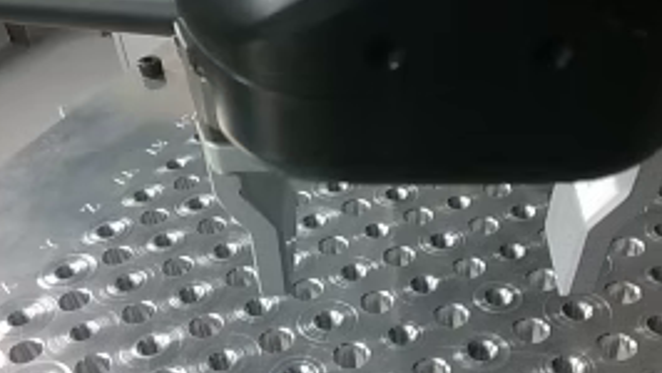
How far does the camera sit from the spot at pixel (98, 108)? Answer in a sentence.

It's 12.1 inches away.

Is the spot at pixel (51, 33) nearer than 70 inches to the camera or not?

No.

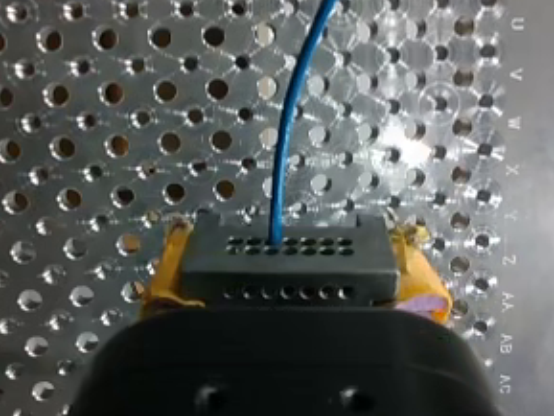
How far does the camera sit from the perforated table at (27, 119)? Answer in a sentence.

It's 9.3 inches away.

Is the spot at pixel (543, 290) nearer than 20 inches to the camera or not?

Yes.

